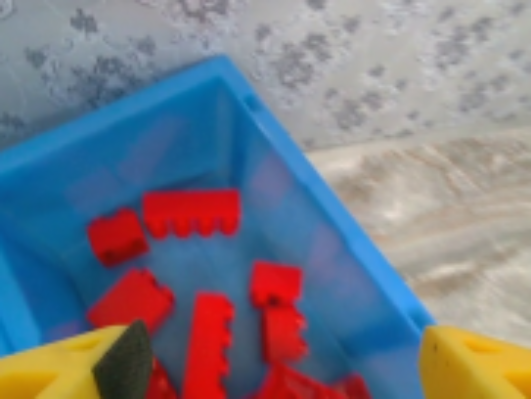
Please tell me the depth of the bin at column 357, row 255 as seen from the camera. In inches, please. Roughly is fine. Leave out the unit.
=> 8
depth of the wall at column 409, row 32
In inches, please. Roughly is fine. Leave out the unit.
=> 10
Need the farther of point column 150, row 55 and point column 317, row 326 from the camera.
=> point column 317, row 326
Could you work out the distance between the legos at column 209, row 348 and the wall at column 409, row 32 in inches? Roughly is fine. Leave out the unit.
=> 9
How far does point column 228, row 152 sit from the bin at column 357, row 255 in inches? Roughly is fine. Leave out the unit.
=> 5
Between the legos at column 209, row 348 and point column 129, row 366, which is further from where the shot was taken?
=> legos at column 209, row 348
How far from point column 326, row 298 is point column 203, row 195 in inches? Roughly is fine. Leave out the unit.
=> 4
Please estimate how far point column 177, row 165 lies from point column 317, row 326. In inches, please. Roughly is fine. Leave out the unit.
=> 6
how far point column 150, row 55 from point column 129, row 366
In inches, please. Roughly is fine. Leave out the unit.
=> 7
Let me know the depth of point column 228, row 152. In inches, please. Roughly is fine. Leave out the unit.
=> 11
